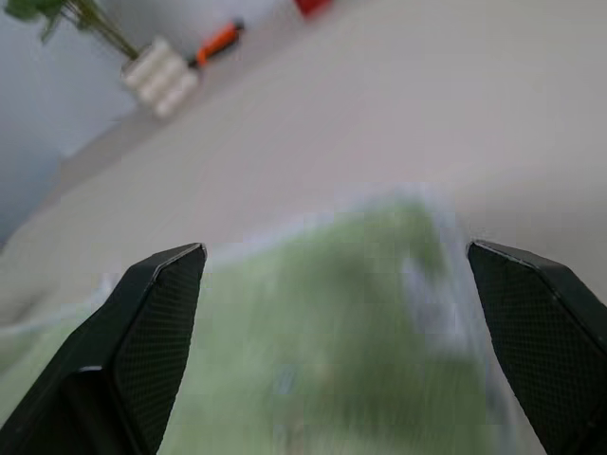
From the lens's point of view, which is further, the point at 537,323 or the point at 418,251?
the point at 418,251

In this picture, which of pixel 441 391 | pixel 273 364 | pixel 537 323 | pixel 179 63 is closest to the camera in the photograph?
pixel 537 323

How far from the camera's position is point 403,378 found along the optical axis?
5.46 inches

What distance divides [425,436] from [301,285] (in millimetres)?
92

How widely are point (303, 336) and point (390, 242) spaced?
6.1 cm

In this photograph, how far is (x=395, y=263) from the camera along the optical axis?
0.17m

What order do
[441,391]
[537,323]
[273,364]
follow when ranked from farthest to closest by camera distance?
[273,364], [441,391], [537,323]

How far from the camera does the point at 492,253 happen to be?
0.09m

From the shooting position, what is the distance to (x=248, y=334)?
19.6 cm

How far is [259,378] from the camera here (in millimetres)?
176

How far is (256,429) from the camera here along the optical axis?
0.530 ft

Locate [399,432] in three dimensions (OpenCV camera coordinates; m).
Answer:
(0.035, 0.071, 0.129)

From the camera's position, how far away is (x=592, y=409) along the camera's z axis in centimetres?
5.9

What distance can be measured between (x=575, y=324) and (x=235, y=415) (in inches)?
5.94

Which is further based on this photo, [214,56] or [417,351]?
[214,56]

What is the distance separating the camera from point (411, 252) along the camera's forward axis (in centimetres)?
16.9

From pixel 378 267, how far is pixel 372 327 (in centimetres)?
2.9

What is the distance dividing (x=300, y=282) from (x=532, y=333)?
0.434 ft

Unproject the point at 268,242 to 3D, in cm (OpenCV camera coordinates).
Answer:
(-1.9, 0.9, 23.2)

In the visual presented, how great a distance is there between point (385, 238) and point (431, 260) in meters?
0.03

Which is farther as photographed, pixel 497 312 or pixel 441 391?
pixel 441 391

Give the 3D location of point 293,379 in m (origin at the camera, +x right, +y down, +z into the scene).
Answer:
(-0.003, 0.068, 0.165)

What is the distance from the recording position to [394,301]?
0.522ft
